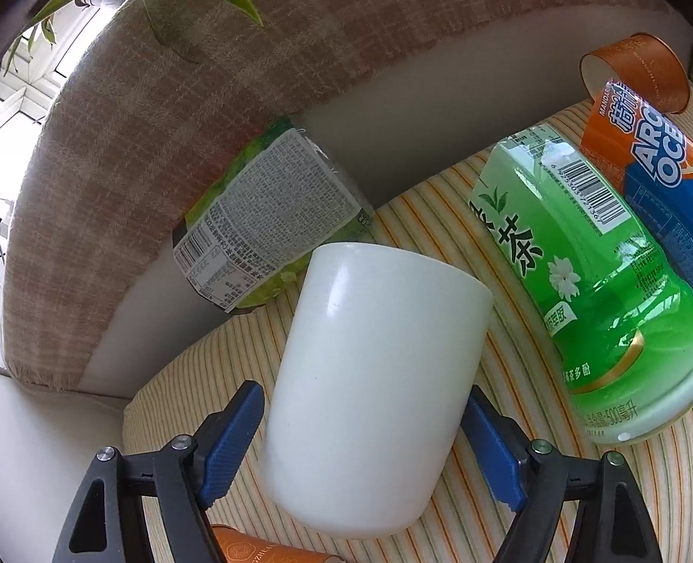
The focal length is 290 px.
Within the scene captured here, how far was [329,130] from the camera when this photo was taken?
16.6 centimetres

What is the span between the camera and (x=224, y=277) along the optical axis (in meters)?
0.142

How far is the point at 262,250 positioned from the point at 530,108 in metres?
0.218

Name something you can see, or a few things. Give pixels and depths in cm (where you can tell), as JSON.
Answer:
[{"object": "labelled green bottle", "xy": [599, 292], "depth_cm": 6.3}, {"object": "white cup", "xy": [374, 379], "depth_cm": 7.5}, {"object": "blue-orange bottle", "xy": [676, 190]}]

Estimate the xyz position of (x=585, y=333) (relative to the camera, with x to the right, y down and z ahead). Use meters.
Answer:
(0.075, 0.015, 0.068)

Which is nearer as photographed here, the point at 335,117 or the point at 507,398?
the point at 507,398

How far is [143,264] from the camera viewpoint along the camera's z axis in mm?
185

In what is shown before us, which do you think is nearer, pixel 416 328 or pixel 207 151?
pixel 416 328

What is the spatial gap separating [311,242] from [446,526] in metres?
0.157

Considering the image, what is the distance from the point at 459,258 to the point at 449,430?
9.0 centimetres

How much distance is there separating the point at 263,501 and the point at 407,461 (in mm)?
138

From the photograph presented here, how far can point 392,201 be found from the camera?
0.177 metres

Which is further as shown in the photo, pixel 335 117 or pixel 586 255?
pixel 335 117

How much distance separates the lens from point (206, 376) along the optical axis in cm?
20.4

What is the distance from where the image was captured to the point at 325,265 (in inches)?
3.56

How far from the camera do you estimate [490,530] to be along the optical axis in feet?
0.283

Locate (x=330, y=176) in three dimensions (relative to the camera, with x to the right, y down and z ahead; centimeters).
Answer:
(-0.7, -4.6, 12.2)

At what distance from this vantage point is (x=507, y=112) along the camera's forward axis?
0.554 ft
